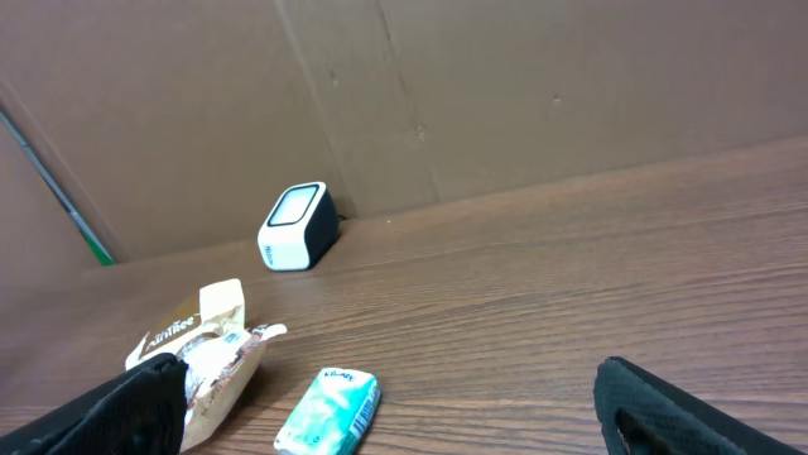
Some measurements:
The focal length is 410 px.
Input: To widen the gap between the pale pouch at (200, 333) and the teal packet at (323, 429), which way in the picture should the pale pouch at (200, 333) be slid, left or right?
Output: left
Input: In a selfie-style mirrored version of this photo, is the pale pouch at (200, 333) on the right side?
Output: yes
